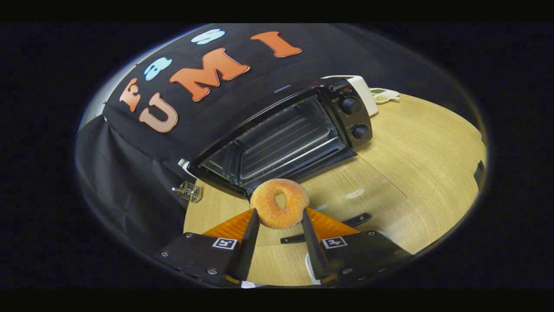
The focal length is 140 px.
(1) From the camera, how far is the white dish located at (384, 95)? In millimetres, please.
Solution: Maybe 356 mm.
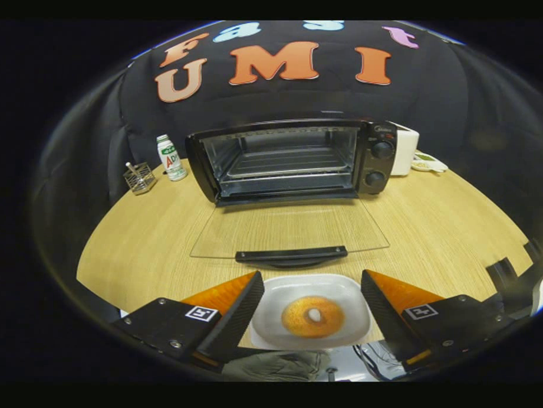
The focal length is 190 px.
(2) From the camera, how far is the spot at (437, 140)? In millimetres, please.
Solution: Maybe 679 mm.
